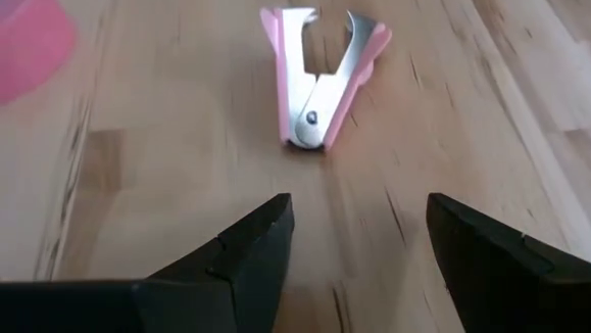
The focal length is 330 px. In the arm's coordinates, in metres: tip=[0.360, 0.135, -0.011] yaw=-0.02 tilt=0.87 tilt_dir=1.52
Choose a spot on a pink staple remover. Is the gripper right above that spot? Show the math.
Pink staple remover: at (313, 97)
Where the gripper would land: (362, 209)
Error right in the image ≈ -0.018 m
Error up in the image ≈ 0.035 m
Image right, in the arm's axes = (cos(yaw), sin(yaw)) = (cos(-0.02), sin(-0.02)) = (1.000, -0.020)
Image up, in the arm's axes = (-sin(yaw), cos(yaw)) = (0.020, 1.000)
Move = error right · image right + error up · image up = -0.018 · (1.000, -0.020) + 0.035 · (0.020, 1.000) = (-0.017, 0.035) m
Target = tip + move = (0.360, 0.135) + (-0.017, 0.035) = (0.343, 0.170) m
Length of the move = √((-0.017)² + 0.035²) = 0.039 m
Lined up (within 0.02 m)? 0.039 ≥ 0.02, so no
